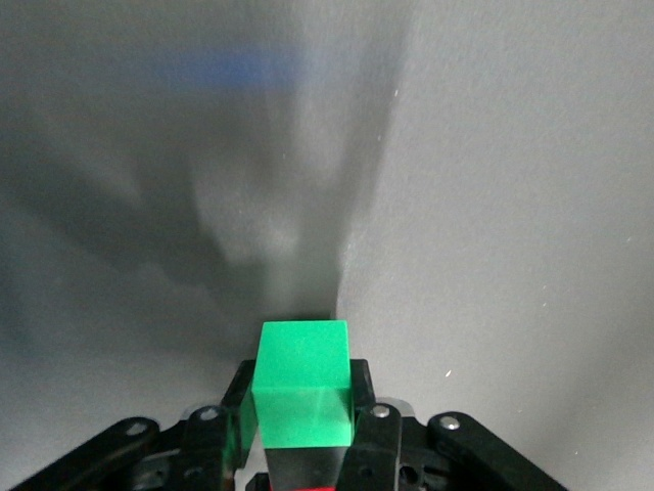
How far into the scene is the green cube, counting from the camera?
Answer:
13.7 centimeters
